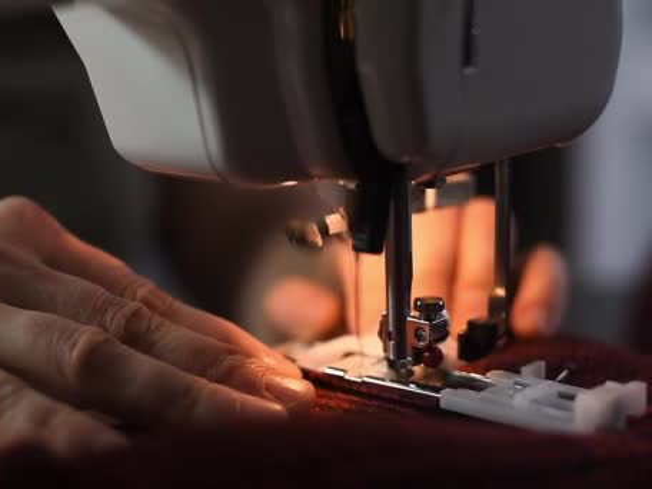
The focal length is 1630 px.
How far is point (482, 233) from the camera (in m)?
0.57
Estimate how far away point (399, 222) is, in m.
0.42
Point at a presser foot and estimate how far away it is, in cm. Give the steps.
Location: (482, 391)
Edge pixels: (285, 351), (645, 413)
Size in pixels = sqrt((645 - 285)**2 + (413 - 351)**2) = 365 px
Real size ~ 9.3 cm
Depth = focal length * real size / size in pixels = 1630 * 9.3 / 365 = 41.5 cm
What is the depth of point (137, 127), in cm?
41.0
